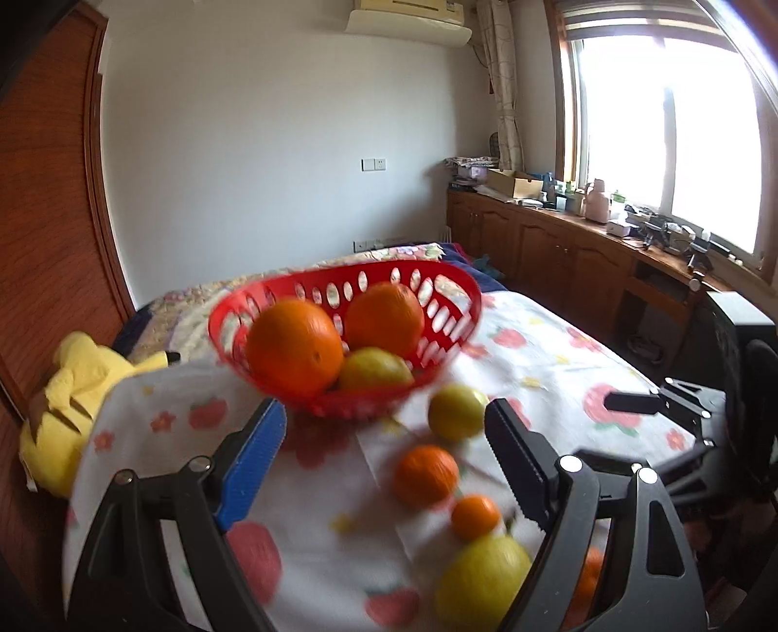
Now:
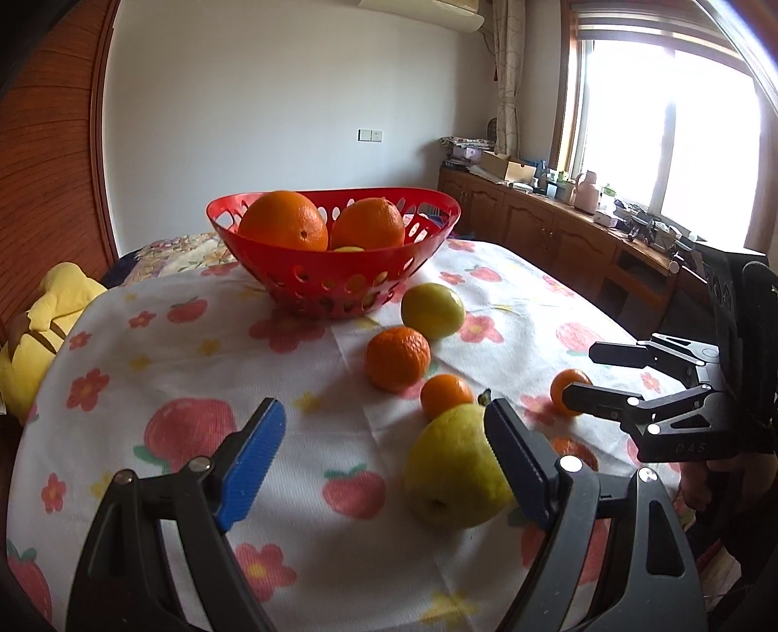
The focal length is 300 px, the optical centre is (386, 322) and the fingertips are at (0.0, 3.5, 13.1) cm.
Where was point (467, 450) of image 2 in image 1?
[491, 598]
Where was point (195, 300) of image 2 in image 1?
[214, 400]
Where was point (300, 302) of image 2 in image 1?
[321, 416]
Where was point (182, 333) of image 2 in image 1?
[206, 443]
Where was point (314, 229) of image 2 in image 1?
[327, 346]
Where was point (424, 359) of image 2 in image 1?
[453, 482]
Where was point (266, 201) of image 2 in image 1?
[272, 324]
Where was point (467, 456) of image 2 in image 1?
[491, 604]
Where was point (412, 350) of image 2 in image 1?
[439, 478]
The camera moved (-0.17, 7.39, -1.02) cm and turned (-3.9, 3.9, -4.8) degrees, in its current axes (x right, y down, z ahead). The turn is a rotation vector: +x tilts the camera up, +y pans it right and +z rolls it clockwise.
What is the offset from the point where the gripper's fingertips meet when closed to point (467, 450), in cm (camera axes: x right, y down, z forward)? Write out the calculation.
Match in image 1: (491, 598)
Lens distortion: too large to triangulate
Depth by eye ≈ 11.6 cm
Right of the camera ≈ 3.5 cm
Down from the camera ≈ 5.4 cm
From the fingertips = (right, down, depth) − fingertips = (3.5, 5.4, 11.6) − (0.0, 3.5, 13.1) = (3.5, 1.9, -1.5) cm
Between the fingers? maybe
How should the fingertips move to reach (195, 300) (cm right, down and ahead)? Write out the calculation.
Match in image 1: (214, 400)
Lens distortion: too large to triangulate
Depth by eye ≈ 28.5 cm
Right of the camera ≈ -21.4 cm
Down from the camera ≈ -2.5 cm
From the fingertips = (right, down, depth) − fingertips = (-21.4, -2.5, 28.5) − (0.0, 3.5, 13.1) = (-21.4, -6.0, 15.4) cm
Between the fingers? no
